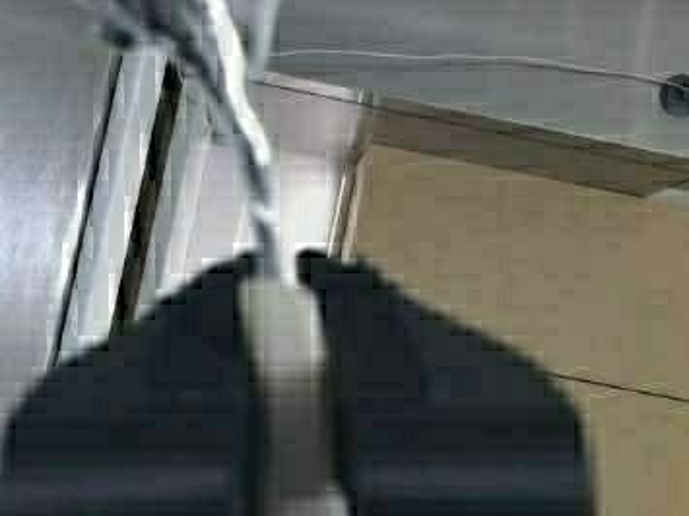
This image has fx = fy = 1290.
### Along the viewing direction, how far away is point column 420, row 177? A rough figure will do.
263 cm

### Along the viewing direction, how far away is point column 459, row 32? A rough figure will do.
220 cm

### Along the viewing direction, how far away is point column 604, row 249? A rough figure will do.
264 cm

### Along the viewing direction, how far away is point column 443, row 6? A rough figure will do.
220 cm

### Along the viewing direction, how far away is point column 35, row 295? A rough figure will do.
74 cm

